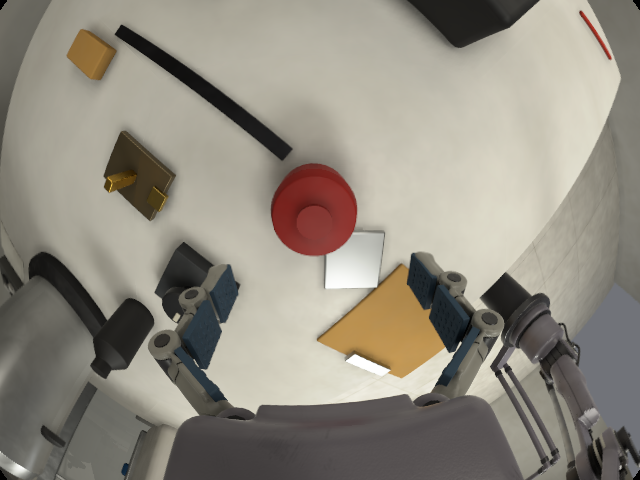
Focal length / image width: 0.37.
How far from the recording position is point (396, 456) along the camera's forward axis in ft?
0.098

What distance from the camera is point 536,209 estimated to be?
0.337 metres

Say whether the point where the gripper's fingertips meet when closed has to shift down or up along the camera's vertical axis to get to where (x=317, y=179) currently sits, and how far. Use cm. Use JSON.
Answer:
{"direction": "up", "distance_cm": 8.1}

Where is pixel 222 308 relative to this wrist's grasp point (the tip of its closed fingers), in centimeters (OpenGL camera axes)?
(-5.3, -1.6, 2.3)

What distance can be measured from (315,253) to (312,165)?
0.348ft

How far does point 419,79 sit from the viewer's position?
0.254 m

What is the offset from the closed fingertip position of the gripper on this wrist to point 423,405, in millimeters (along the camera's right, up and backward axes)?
(27, -25, 89)

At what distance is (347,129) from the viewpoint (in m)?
0.285

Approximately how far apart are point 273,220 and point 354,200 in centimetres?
8.9

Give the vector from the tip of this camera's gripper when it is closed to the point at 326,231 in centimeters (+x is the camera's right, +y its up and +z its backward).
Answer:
(0.5, 2.9, -10.2)

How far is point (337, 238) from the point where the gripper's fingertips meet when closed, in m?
0.121

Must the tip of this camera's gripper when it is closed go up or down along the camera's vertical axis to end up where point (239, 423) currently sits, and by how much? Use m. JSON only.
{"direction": "down", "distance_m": 0.020}

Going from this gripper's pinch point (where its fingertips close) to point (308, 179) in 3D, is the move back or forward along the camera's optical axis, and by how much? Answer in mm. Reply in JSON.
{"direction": "forward", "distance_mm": 92}

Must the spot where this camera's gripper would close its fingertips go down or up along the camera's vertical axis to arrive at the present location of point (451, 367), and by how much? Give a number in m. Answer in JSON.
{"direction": "down", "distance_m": 0.021}

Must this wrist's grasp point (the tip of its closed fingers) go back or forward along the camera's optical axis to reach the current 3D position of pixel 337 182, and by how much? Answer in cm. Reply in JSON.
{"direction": "forward", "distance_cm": 9.6}

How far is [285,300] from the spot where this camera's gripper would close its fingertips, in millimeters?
275

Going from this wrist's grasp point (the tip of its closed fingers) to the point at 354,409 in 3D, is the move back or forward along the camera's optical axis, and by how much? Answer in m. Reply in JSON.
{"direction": "back", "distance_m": 0.093}

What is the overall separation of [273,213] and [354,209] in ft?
0.278

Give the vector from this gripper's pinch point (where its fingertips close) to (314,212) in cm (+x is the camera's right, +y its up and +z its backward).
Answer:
(-0.7, 4.8, -9.4)

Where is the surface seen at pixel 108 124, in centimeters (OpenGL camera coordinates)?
(-35.2, 19.2, -24.9)
